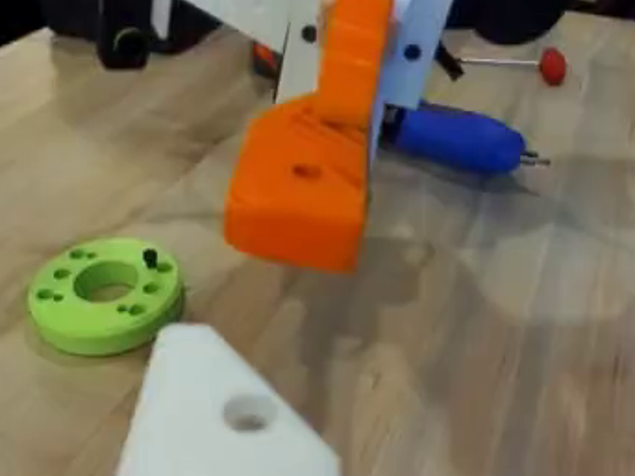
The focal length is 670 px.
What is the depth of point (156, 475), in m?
0.109
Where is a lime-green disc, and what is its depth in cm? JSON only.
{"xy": [106, 297], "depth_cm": 41.7}
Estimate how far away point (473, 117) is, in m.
0.540
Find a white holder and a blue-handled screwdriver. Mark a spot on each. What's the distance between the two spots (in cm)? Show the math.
White holder: at (221, 449), depth ≈ 11.4 cm
Blue-handled screwdriver: at (463, 137), depth ≈ 53.2 cm
Offset in the image plane ≈ 17.1 cm
Depth offset = 53.2 - 11.4 = 41.8 cm
Distance = √(offset in the image plane² + depth offset²) = √(17.1² + 41.8²) = 45.2 cm
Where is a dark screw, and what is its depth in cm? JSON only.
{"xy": [150, 258], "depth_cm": 41.1}
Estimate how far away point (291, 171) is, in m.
0.195
